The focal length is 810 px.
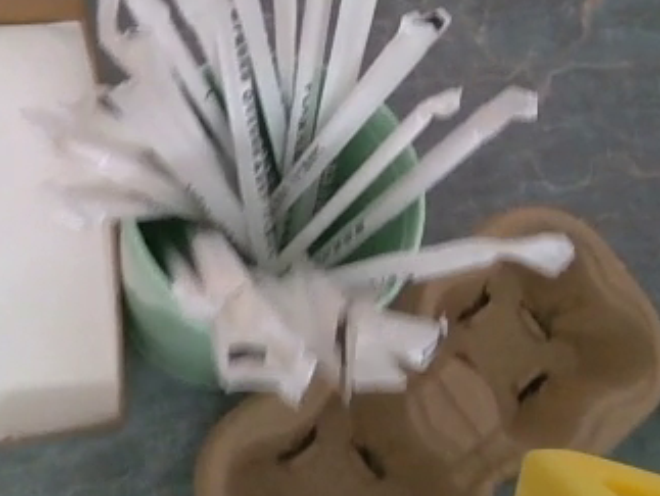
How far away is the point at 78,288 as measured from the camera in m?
0.354

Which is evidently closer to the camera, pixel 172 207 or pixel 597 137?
pixel 172 207

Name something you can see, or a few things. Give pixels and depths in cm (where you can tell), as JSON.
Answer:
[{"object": "brown pulp carrier", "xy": [407, 452], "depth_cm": 35.1}, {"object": "green cup", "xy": [150, 290]}]

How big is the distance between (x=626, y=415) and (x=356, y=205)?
0.504ft

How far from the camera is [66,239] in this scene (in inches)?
14.18

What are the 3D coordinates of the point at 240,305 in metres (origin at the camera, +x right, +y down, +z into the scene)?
(-0.023, 0.014, 0.201)

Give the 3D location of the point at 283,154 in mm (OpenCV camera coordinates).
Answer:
(-19, -37, 311)

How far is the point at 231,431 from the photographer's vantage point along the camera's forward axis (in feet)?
1.052

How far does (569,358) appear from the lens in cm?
40.8

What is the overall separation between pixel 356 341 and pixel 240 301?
1.26 inches

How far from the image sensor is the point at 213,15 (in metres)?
0.252

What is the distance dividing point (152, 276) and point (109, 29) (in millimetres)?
87

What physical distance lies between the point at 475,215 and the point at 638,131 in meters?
0.126

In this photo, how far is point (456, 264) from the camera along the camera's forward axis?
0.251 metres

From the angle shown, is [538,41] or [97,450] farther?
[538,41]

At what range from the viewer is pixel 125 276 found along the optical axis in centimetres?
33.7

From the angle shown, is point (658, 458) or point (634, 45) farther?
point (634, 45)

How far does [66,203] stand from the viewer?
205 mm
